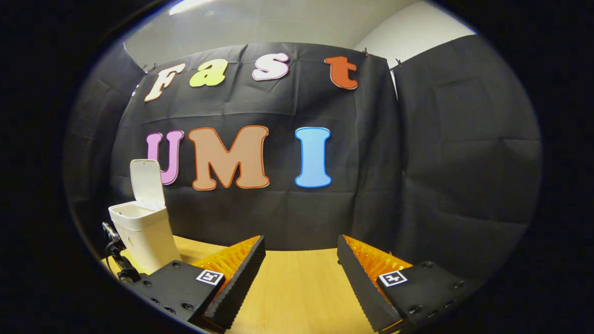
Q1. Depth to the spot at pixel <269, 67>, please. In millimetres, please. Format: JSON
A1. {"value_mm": 715}

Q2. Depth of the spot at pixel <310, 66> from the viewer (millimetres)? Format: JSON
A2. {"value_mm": 726}

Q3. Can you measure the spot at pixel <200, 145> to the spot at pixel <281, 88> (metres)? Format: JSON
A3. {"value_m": 0.468}

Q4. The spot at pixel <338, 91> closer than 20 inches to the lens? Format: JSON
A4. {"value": false}

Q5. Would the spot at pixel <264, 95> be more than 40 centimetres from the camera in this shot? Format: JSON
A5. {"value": true}

